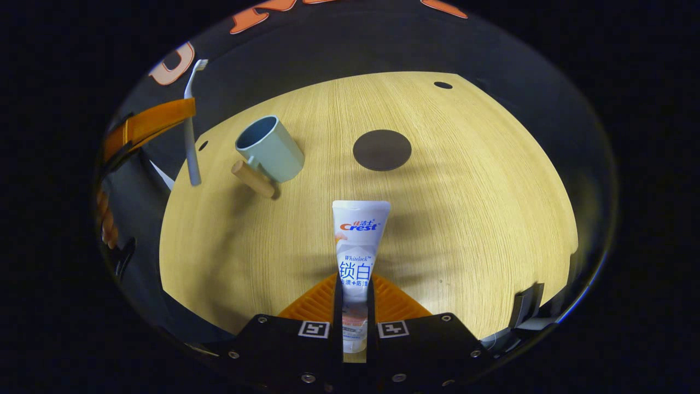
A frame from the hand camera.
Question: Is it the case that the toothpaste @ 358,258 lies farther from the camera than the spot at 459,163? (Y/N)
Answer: N.

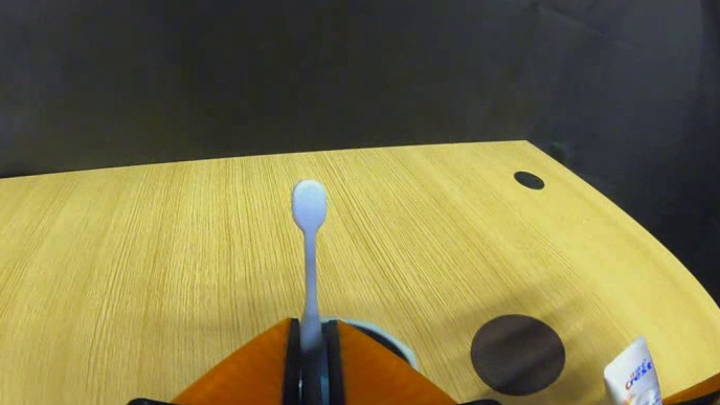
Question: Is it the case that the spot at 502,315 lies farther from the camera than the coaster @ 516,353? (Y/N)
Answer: Y.

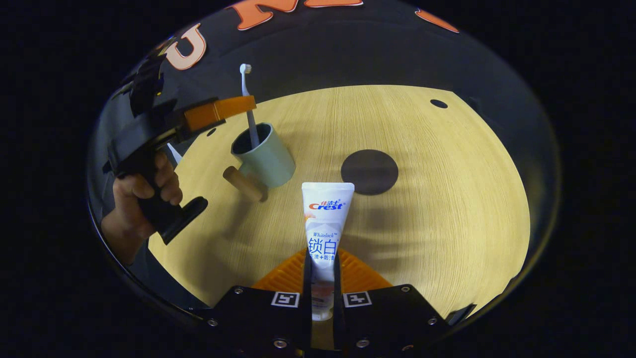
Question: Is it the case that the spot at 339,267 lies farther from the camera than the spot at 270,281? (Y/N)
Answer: Y.

